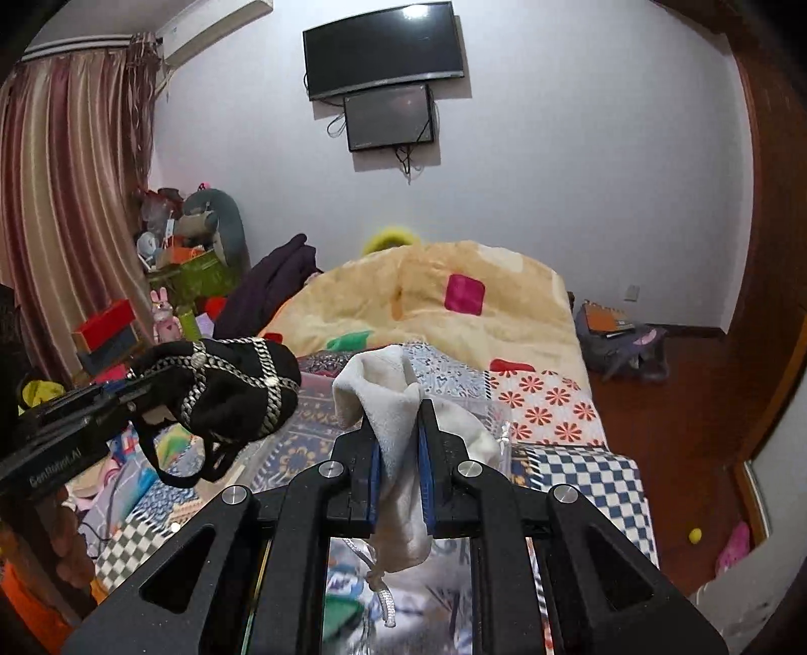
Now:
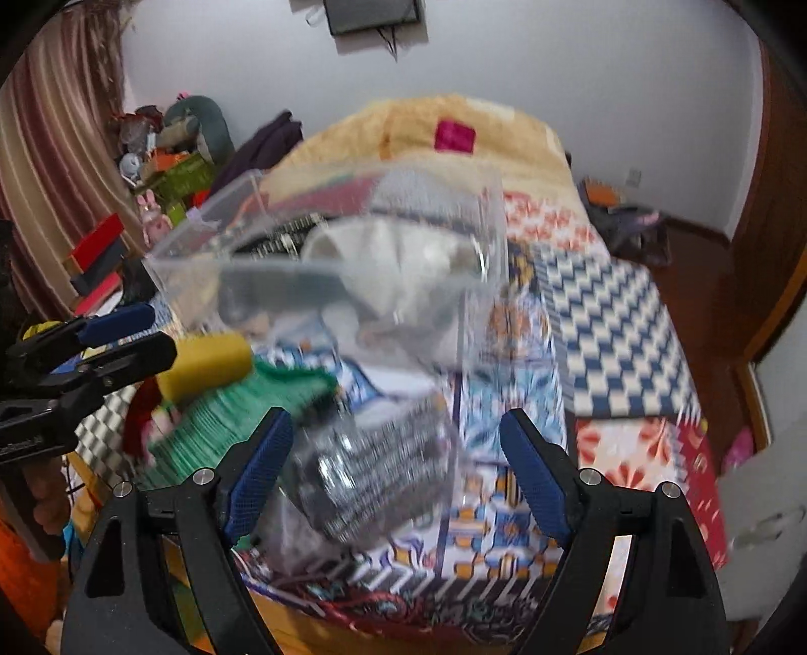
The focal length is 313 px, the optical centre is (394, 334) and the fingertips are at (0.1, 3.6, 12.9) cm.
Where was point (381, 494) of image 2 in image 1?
out of view
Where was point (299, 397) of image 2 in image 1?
[336, 620]
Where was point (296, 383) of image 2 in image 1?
[331, 606]
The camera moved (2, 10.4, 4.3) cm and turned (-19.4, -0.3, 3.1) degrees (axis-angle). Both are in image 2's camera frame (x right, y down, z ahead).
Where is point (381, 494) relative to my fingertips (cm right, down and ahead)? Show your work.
Match in image 1: out of view, so can't triangulate
Depth: about 13.6 cm
Right of the camera: about -0.6 cm
Down from the camera: about 7.6 cm
Offset = (right, down, depth) - fingertips = (-0.6, 7.6, 13.6) - (0.1, 3.6, 12.9) = (-0.7, 4.0, 0.7) cm
If I closed now, would that point be between the fingertips? no
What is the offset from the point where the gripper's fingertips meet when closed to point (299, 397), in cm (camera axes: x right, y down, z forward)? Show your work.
Match in image 1: (336, 620)
Lens distortion: too large to triangulate
Depth: about 15.7 cm
Right of the camera: about -5.0 cm
Down from the camera: about 3.3 cm
Offset = (right, down, depth) - fingertips = (-5.0, 3.3, 15.7) - (0.1, 3.6, 12.9) = (-5.1, -0.3, 2.8) cm
If I closed now, would that point be between the fingertips? no
